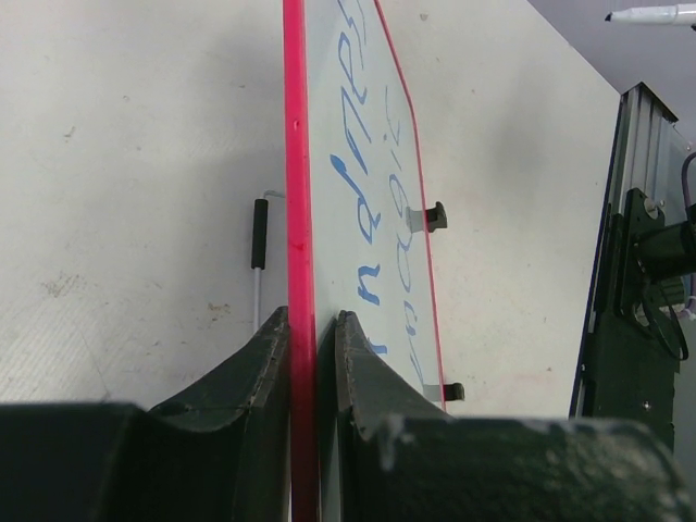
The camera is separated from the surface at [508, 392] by 43.6 cm.
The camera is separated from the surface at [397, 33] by 49.2 cm.
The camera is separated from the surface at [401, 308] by 25.3 cm.
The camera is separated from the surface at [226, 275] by 33.1 cm.
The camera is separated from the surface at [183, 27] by 36.8 cm.
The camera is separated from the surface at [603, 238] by 58.1 cm.
